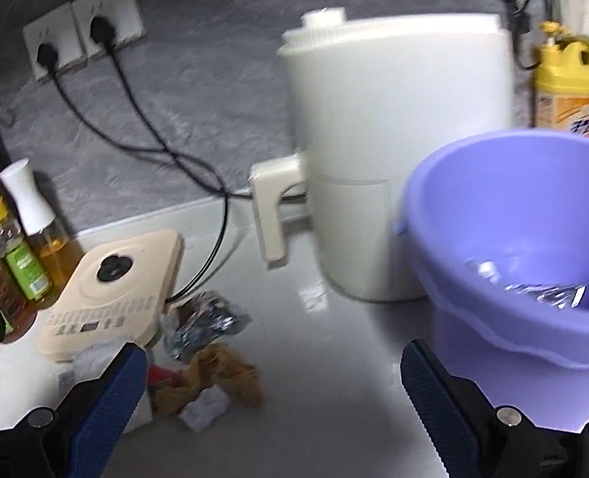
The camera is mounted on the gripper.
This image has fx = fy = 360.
In terms of distance from the camera, does the surface at (318, 118) exceed the surface at (176, 132)? Reply YES or NO.
NO
Estimate the real-world distance between the surface at (251, 419) and the purple bucket seen at (562, 288).
Just about 0.284 meters.
What's the camera's distance to the purple bucket seen at (562, 288)?
0.244 meters or so.
